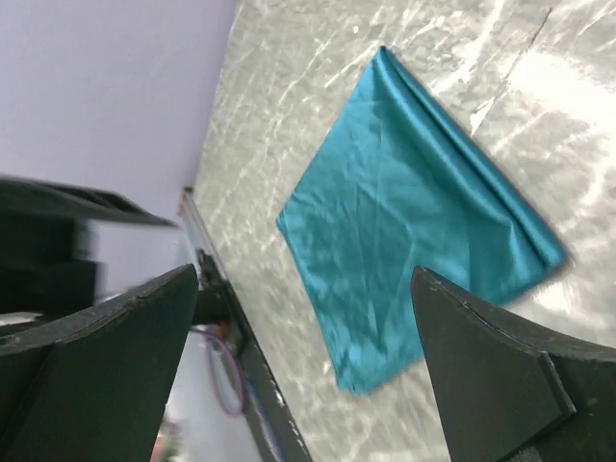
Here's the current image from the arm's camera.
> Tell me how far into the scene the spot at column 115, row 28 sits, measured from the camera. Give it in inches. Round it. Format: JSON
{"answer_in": 23}
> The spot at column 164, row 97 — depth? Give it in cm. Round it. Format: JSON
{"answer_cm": 68}
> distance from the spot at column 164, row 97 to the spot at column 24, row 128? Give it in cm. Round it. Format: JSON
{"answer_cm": 22}
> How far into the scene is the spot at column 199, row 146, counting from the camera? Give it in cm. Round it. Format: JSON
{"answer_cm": 78}
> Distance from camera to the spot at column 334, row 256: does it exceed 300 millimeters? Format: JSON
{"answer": true}
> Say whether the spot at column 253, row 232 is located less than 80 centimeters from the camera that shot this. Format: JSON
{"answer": true}
